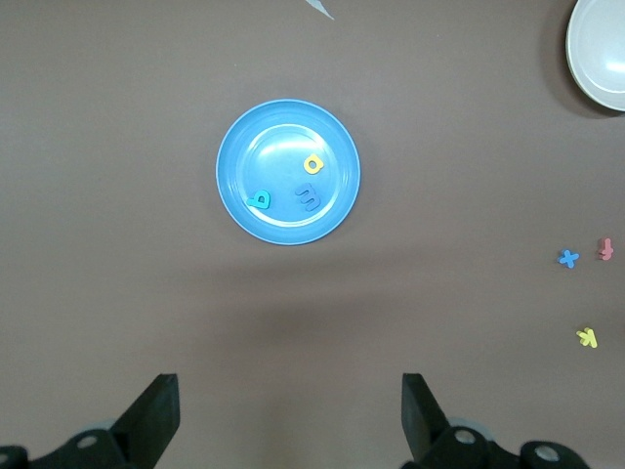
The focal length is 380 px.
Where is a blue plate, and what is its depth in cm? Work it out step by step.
Location: (273, 147)
Endpoints: (288, 99), (288, 245)
Size in the image = 245 - 99 = 146 px
True size ≈ 20.0 cm
Depth = focal length × true size / size in the image = 380 × 20.0 / 146 = 52.1 cm
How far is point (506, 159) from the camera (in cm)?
54.8
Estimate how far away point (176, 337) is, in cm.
57.8
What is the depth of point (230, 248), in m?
0.56
